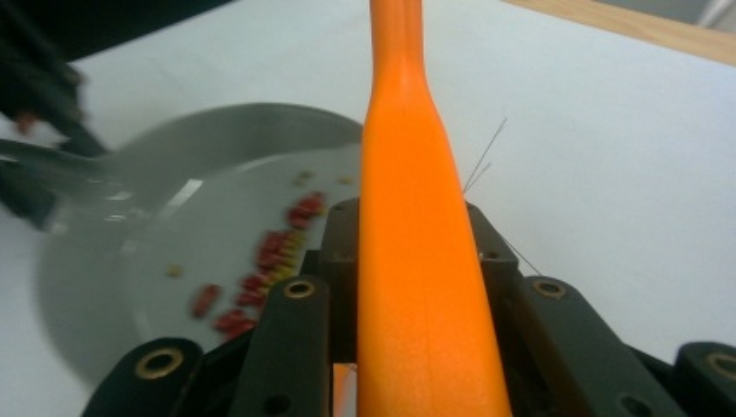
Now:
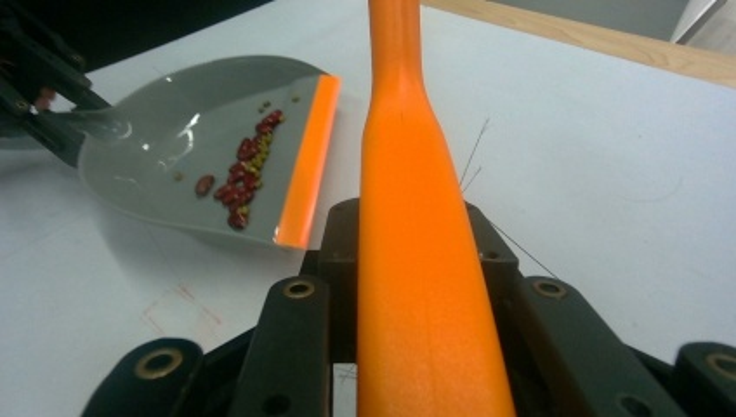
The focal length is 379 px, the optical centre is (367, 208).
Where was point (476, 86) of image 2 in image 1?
[544, 93]
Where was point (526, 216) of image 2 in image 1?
[640, 277]
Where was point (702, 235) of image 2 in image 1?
out of view
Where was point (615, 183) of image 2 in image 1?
out of view
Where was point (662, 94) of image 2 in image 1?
out of view
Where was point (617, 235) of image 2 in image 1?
out of view
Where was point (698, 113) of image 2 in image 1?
out of view
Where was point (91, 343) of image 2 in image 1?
out of view
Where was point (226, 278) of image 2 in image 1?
hidden
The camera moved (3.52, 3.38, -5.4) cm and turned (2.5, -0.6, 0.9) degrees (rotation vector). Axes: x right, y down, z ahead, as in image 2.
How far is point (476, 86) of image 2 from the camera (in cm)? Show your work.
Match in image 1: (544, 93)
Lens distortion: small
With the camera's turn undone = (544, 93) rotated by (-2.5, 0.6, -0.9) degrees = (545, 108)
Disparity in x = 545 - 476 = 69 px
Pixels from centre = 545 - 367 = 178 px
Depth = (focal length * move right - pixels from centre * move ahead) / disparity = (379 * 3.52 - 178 * (-5.4)) / 69 = (1334.08 - (-961.2)) / 69 = 2295.28 / 69 = 33.3 cm
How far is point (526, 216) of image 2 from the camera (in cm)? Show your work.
Match in image 1: (640, 277)
Lens distortion: small
With the camera's turn undone = (640, 277) rotated by (-2.5, 0.6, -0.9) degrees = (650, 290)
Disparity in x = 650 - 526 = 124 px
Pixels from centre = 650 - 367 = 283 px
Depth = (focal length * move right - pixels from centre * move ahead) / disparity = (379 * 3.52 - 283 * (-5.4)) / 124 = (1334.08 - (-1528.2)) / 124 = 2862.28 / 124 = 23.1 cm
